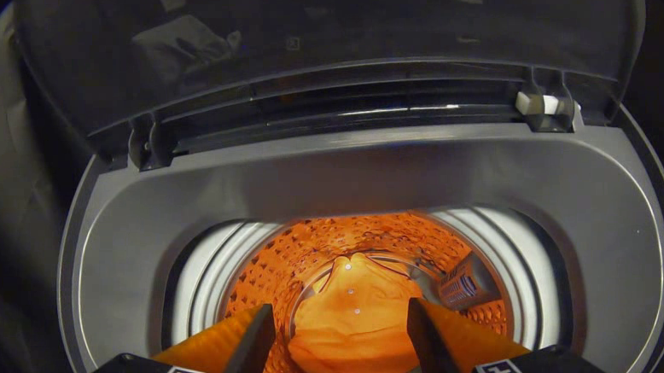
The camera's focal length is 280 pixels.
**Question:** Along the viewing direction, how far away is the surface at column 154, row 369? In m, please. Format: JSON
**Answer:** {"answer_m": 0.062}

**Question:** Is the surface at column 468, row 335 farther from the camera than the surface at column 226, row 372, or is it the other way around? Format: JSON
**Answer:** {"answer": "surface at column 468, row 335"}

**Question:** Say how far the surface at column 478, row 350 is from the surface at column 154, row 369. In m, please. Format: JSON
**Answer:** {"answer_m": 0.127}

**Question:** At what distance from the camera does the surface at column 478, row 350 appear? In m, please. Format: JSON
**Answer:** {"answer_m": 0.084}

